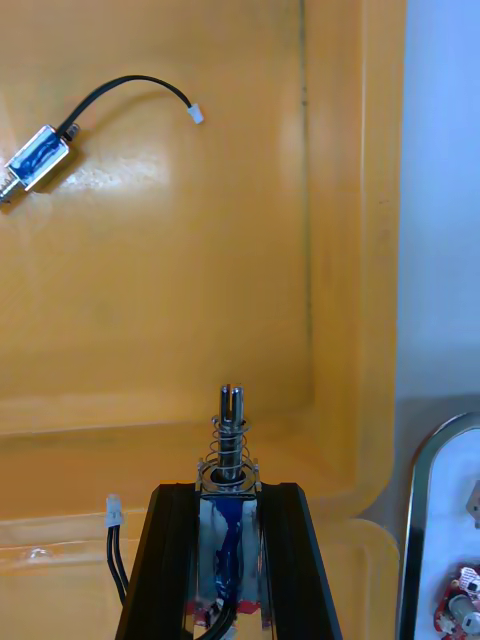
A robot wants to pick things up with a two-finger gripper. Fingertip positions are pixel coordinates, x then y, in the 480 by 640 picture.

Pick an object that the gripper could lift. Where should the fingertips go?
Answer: [[155, 148], [229, 71]]

